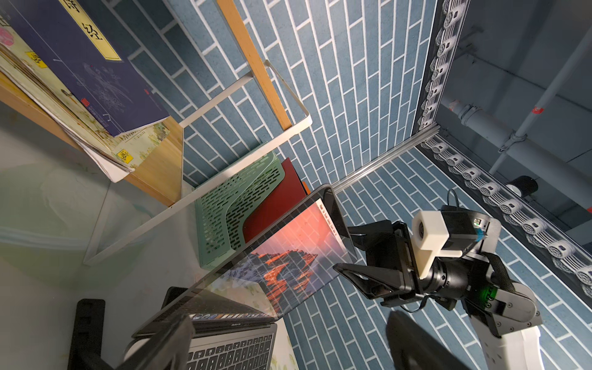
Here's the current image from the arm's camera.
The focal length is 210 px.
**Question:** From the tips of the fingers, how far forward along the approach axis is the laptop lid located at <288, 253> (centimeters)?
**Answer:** Close to 12.3 cm.

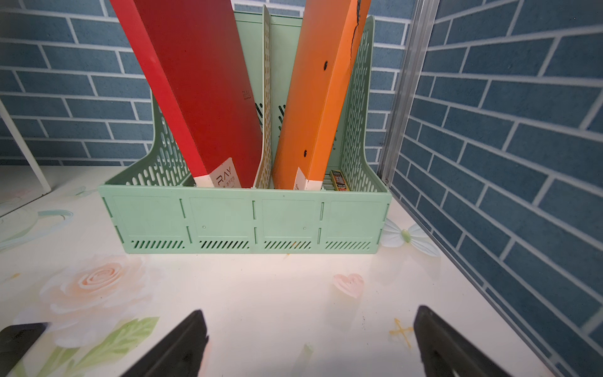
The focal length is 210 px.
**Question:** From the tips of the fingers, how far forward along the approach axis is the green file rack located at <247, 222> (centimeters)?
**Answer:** Close to 15.3 cm.

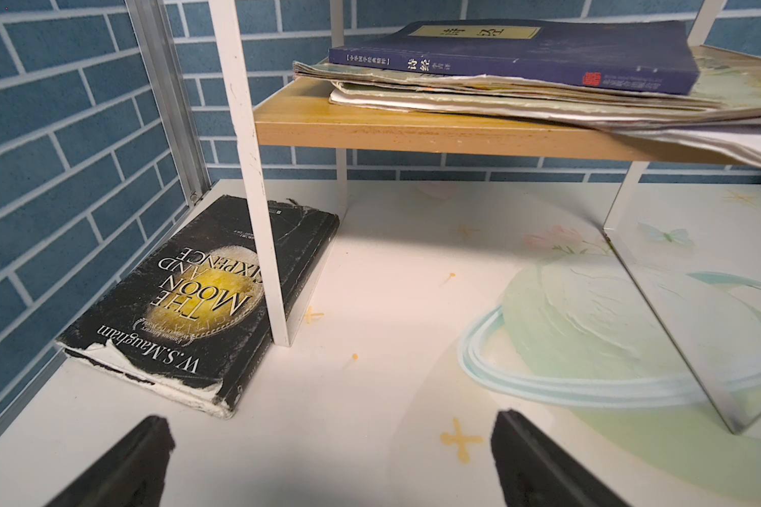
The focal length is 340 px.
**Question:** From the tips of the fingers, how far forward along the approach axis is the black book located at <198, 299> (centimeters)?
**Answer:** Close to 16.3 cm.

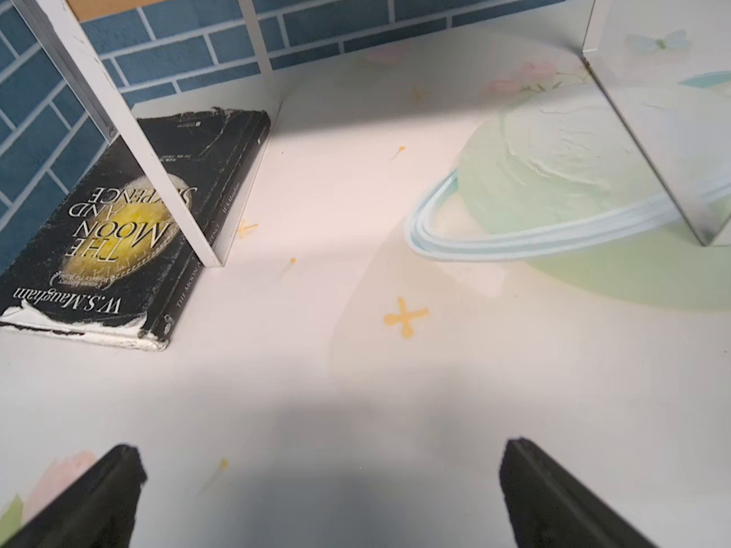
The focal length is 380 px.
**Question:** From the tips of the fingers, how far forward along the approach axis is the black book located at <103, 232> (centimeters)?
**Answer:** Close to 19.4 cm.

